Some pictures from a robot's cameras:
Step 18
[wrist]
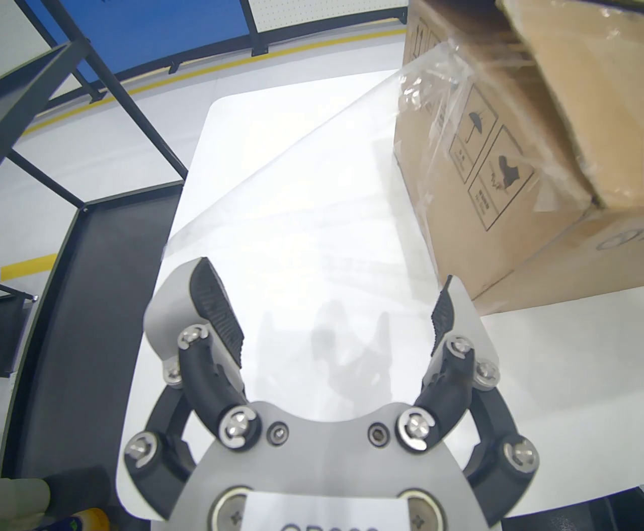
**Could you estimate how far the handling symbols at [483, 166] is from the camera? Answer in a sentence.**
The camera is separated from the handling symbols at [483, 166] by 13.6 centimetres.

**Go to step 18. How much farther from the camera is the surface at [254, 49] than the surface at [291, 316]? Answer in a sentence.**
Behind the surface at [291, 316], at a greater camera distance, sits the surface at [254, 49], by 163.5 centimetres.

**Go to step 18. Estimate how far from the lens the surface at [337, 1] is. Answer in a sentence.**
The surface at [337, 1] is at a depth of 163.2 centimetres.

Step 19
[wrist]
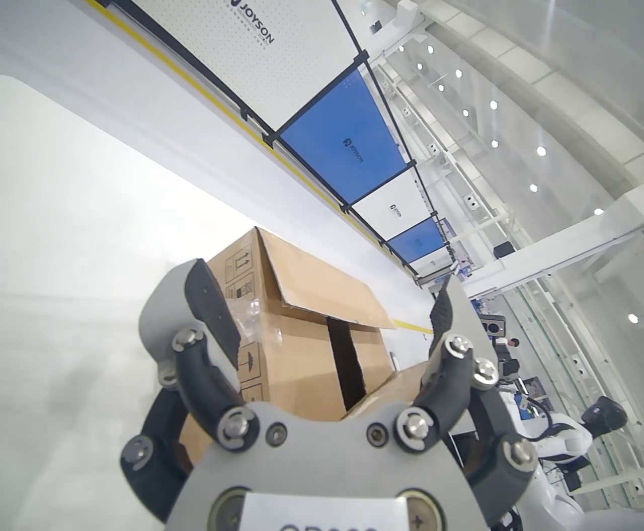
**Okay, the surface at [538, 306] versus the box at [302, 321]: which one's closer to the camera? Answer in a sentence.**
Measured from the camera, the closer of the surface at [538, 306] and the box at [302, 321] is the box at [302, 321].

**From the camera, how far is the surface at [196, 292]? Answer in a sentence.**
Looking through the camera, the surface at [196, 292] is about 9.5 centimetres away.

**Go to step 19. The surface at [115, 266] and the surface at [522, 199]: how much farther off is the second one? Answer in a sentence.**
From the camera, the surface at [522, 199] is more distant than the surface at [115, 266] by 508.2 centimetres.

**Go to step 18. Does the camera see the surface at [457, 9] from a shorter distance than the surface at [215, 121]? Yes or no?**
Yes

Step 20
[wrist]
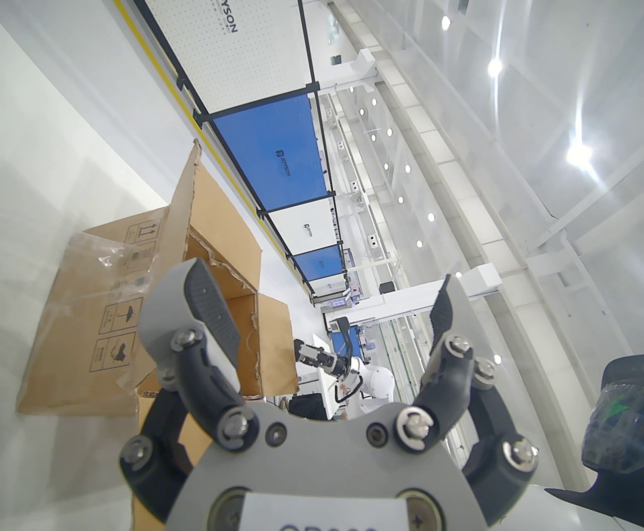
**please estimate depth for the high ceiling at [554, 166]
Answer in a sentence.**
The estimated depth of the high ceiling at [554, 166] from the camera is 354.2 centimetres.

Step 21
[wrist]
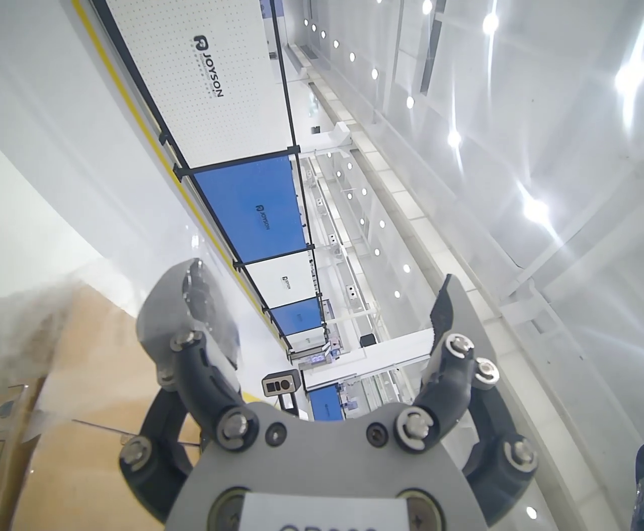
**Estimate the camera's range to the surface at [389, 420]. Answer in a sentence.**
The estimated depth of the surface at [389, 420] from the camera is 6.0 centimetres.

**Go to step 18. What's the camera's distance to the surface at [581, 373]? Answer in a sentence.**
The scene depth at the surface at [581, 373] is 18.2 centimetres.

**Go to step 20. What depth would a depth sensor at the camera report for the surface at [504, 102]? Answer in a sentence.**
Relative to the camera, the surface at [504, 102] sits at a depth of 402.0 centimetres.

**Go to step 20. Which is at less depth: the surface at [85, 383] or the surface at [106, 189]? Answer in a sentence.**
Between the surface at [106, 189] and the surface at [85, 383], the nearer to the camera turns out to be the surface at [85, 383].

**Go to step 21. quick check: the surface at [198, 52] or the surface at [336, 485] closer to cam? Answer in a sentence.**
The nearer to the camera, of the surface at [198, 52] and the surface at [336, 485], is the surface at [336, 485].

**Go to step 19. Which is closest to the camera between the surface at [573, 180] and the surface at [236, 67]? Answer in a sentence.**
Of the surface at [573, 180] and the surface at [236, 67], the one in front from the camera's view is the surface at [236, 67].

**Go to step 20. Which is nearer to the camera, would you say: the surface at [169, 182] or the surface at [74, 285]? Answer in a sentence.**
Looking at the surface at [169, 182] and the surface at [74, 285], the camera sits closer to the surface at [74, 285].

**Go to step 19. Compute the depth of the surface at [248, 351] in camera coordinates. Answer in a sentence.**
The surface at [248, 351] sits 23.2 centimetres from the camera.

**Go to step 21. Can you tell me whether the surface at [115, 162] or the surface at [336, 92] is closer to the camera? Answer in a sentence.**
Comparing the surface at [115, 162] and the surface at [336, 92], the smaller distance from the camera belongs to the surface at [115, 162].

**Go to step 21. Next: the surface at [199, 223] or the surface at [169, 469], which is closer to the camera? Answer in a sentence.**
Looking at the surface at [199, 223] and the surface at [169, 469], the camera sits closer to the surface at [169, 469].

